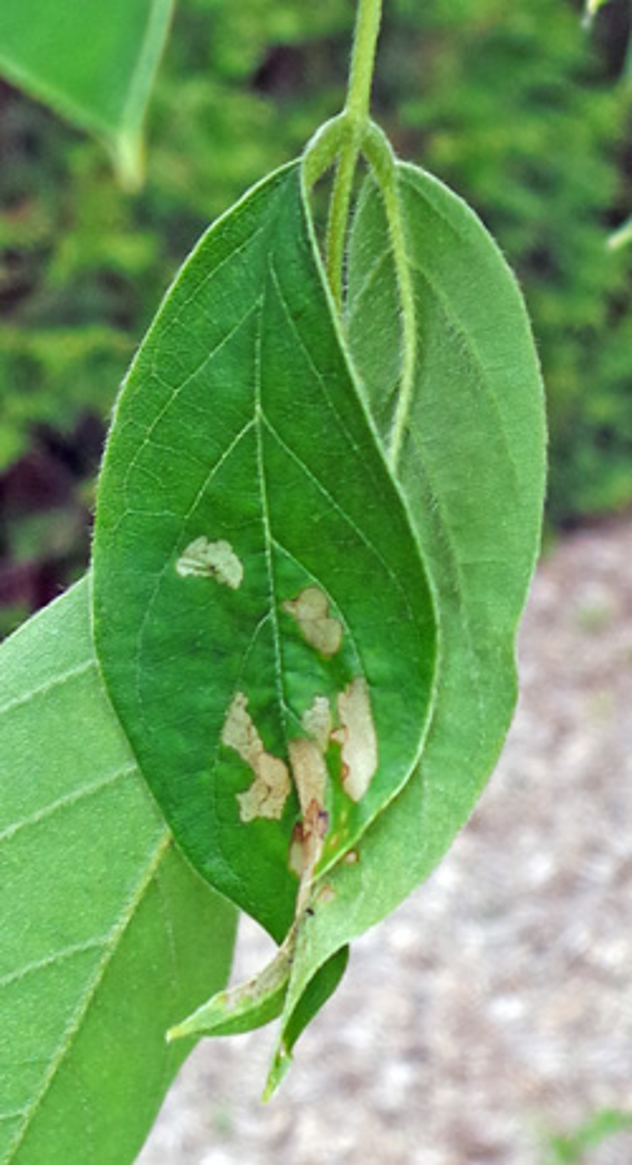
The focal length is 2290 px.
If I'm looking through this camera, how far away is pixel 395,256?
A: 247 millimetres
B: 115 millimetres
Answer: A
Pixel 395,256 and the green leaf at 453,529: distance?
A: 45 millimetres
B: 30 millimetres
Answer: B
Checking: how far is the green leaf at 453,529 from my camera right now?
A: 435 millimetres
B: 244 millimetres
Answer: B
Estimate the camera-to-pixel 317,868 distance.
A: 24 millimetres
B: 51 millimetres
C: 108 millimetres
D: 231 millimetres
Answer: D
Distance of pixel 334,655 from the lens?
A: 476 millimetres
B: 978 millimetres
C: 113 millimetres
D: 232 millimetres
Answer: D
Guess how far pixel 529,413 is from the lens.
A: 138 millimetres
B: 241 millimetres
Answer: B
